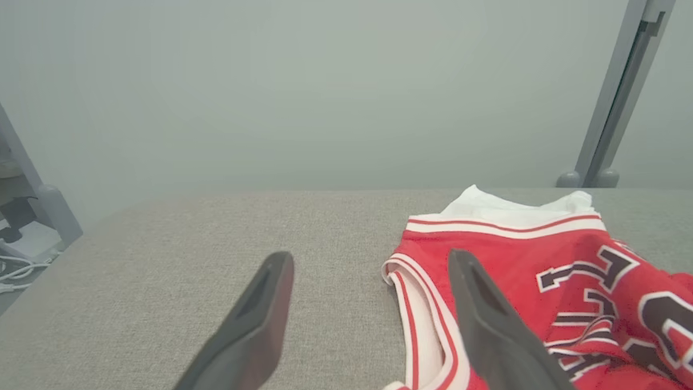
what depth is the spot at (98, 303) at
Report lengths in meters. Digits only.
Answer: 0.299
depth of the spot at (653, 67) relative to the spot at (310, 273), how much more
Report lengths in meters. Digits only.
Answer: 0.275
Please report the distance between the lens and the garment at (585, 303). Report lengths in meters. Digits only.
Answer: 0.213
I need the actual distance from the garment at (585, 303) to the spot at (639, 122), not the on-screen one. Report lengths in meters. Digits only.
Answer: 0.560
Guess how far the spot at (381, 7) is from the lens. Report lengths in meters. Digits only.
Answer: 0.541
